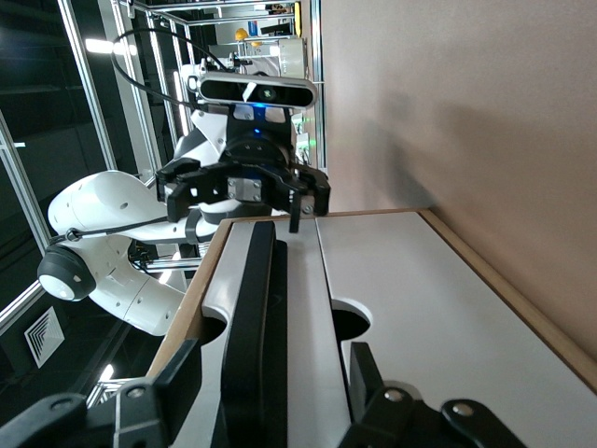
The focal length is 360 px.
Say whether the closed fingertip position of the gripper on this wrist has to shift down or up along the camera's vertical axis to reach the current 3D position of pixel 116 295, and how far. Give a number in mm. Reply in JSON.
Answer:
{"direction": "down", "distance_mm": 68}

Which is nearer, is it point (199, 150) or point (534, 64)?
point (534, 64)

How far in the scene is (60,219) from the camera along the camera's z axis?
1.820 feet

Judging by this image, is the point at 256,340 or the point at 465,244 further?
the point at 465,244

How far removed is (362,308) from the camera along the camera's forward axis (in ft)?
0.668

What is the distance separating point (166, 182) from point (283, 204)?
127mm

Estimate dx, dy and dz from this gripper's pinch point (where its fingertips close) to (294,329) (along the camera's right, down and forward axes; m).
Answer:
(0.007, -0.005, 0.027)

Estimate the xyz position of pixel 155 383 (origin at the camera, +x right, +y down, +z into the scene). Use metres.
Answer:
(-0.049, 0.053, 0.120)

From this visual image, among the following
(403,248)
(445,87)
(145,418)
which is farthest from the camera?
(445,87)

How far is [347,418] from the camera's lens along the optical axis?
138mm

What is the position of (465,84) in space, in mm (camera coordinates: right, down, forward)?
(120, -102, 260)

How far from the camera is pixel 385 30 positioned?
1.496 feet

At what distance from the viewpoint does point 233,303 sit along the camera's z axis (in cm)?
21.5

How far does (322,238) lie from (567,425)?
0.195 m

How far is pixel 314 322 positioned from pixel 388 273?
71mm

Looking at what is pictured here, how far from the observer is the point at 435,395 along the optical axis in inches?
5.77

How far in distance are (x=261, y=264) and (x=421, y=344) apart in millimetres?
93

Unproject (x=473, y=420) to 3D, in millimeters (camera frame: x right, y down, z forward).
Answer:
(48, 54, 99)

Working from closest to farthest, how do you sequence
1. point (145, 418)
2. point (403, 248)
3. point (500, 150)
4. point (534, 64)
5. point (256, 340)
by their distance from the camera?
point (145, 418)
point (256, 340)
point (534, 64)
point (500, 150)
point (403, 248)

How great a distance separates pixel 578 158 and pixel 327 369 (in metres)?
0.148

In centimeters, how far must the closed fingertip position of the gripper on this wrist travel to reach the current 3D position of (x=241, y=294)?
3.4

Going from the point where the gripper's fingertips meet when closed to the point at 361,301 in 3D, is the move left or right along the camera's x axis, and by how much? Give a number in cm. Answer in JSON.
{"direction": "right", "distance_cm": 4.6}

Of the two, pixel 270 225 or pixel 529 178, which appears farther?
pixel 270 225

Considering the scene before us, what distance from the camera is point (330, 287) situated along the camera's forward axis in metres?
0.225

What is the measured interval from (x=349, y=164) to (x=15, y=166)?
1.249 m

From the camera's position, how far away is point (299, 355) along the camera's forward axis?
172 mm

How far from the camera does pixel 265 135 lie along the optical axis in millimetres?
338
